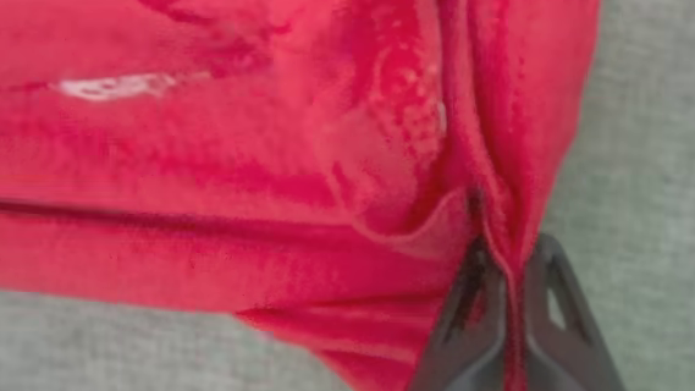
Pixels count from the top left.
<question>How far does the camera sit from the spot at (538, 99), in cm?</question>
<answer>About 9.9 cm.</answer>
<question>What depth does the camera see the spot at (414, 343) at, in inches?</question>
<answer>4.1 in, roughly.</answer>
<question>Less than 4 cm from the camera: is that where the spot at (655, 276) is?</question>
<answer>no</answer>
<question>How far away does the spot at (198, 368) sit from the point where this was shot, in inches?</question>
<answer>That's 4.9 in.</answer>
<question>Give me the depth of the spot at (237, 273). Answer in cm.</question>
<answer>Close to 11.6 cm.</answer>
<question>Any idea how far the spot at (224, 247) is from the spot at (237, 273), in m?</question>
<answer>The distance is about 0.005 m.</answer>
